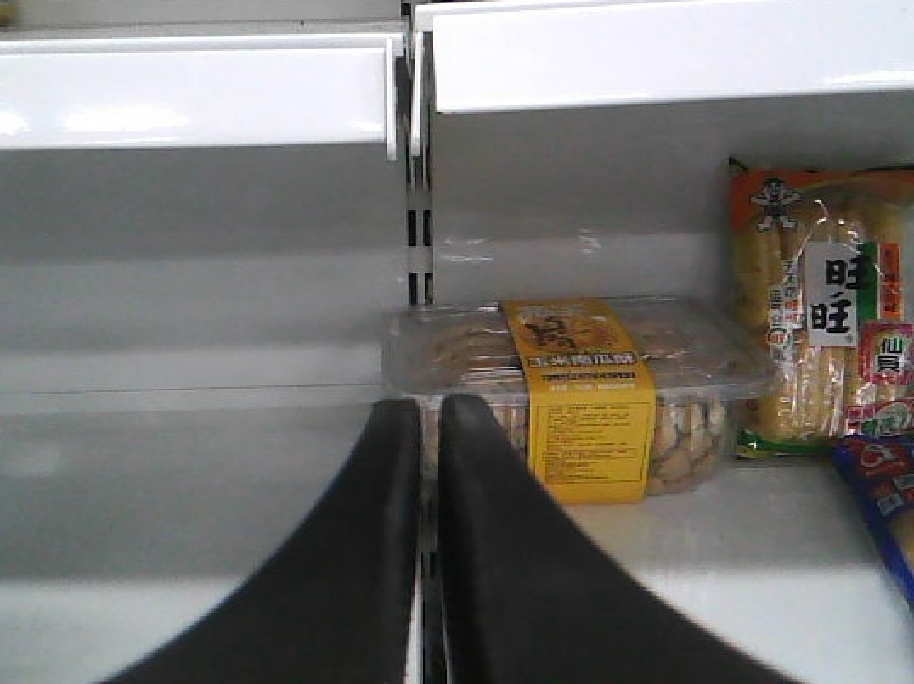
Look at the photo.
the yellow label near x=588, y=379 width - 2.8 inches
